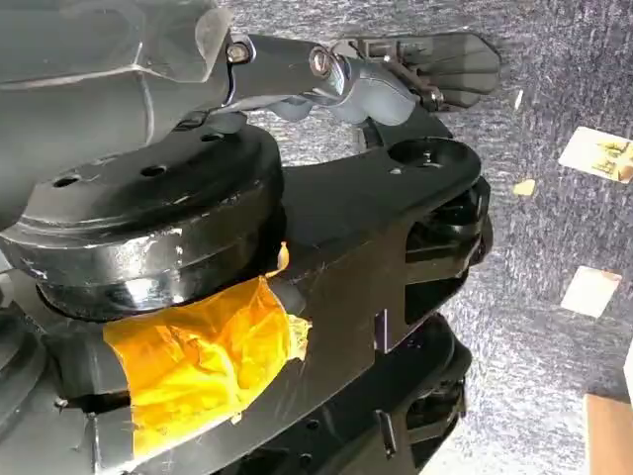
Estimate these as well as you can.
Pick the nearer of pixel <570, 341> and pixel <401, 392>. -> pixel <401, 392>
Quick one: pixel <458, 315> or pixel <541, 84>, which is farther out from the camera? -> pixel <458, 315>
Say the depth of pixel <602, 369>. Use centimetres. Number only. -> 52.8
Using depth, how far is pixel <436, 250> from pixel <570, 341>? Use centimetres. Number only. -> 44.4
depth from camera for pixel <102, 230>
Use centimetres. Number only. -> 10.5
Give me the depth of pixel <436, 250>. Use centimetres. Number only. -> 18.5
